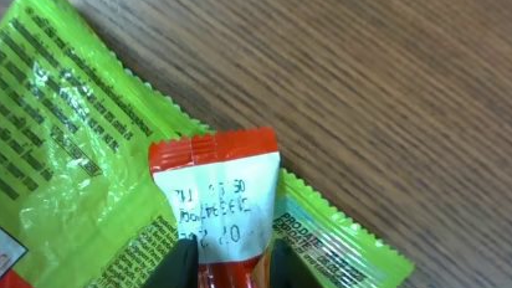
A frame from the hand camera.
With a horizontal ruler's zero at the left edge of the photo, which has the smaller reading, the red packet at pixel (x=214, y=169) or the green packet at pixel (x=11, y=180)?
the green packet
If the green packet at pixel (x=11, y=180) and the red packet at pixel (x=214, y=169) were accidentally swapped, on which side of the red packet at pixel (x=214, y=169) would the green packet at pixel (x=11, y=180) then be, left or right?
right
